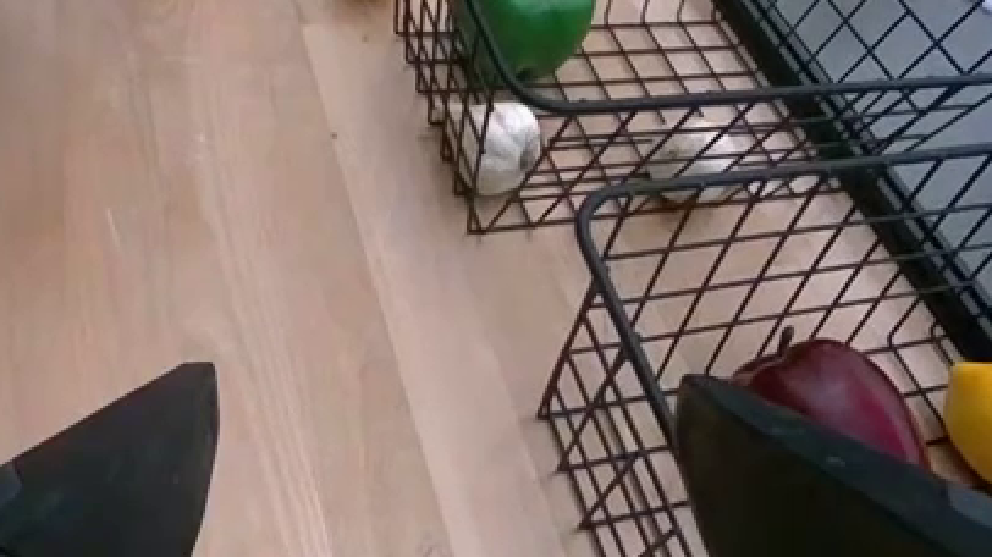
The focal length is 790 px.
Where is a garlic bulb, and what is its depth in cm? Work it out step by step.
Pixel: (514, 145)
Edges: (499, 103), (499, 194)
Span in the image = 194 − 103 = 91 px
True span ≈ 4.8 cm
Depth = focal length × true span ÷ span in the image = 790 × 4.8 ÷ 91 = 41.7 cm
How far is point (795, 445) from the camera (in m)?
0.081
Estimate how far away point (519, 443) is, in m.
0.348
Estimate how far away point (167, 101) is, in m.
0.432
